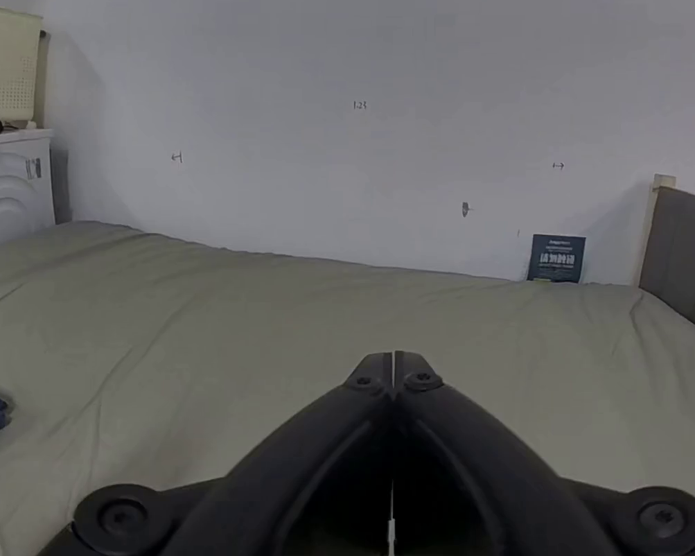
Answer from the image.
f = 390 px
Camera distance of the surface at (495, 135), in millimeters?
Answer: About 1023 mm from the camera.
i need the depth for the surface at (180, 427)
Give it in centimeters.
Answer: Roughly 51.4 cm from the viewpoint.
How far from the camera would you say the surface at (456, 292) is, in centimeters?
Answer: Approximately 97.7 cm.
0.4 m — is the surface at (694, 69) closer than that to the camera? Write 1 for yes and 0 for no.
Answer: 0
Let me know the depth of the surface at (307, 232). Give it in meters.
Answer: Around 1.250 m.
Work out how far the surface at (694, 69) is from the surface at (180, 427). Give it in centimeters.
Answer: Roughly 158.8 cm in a straight line.
